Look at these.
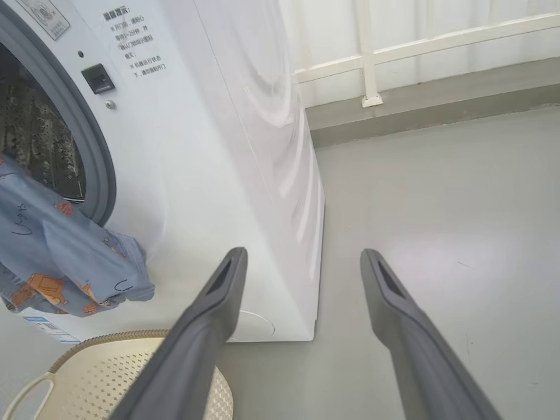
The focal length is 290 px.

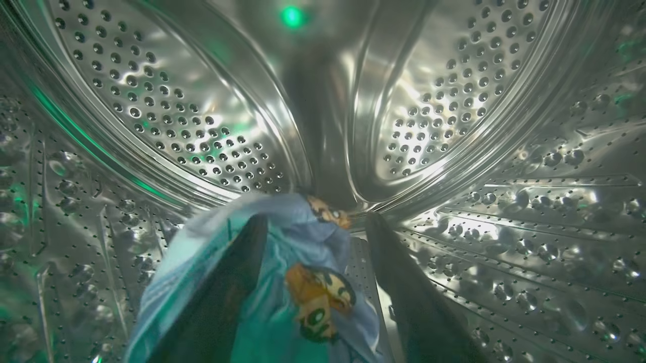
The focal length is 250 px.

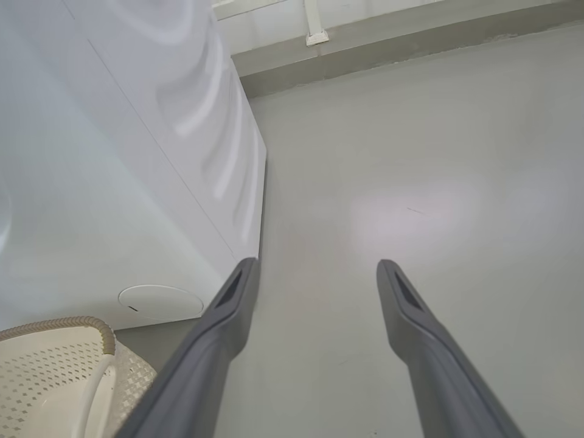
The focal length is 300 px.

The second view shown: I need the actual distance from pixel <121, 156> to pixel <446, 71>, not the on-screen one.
Around 0.297 metres.

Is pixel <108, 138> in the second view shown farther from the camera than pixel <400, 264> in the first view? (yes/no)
No.

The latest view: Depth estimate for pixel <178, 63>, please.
Around 0.323 metres.

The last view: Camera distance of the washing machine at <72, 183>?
Around 0.236 metres.

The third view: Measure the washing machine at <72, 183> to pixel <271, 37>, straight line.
Around 0.807 metres.

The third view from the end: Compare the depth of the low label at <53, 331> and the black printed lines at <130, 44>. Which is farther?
The low label.

